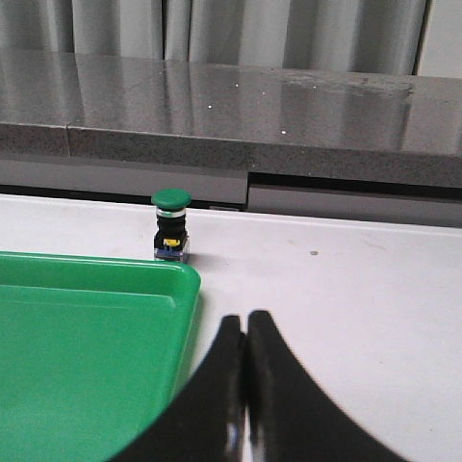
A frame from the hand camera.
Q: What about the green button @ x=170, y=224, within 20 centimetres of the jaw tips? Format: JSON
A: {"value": false}
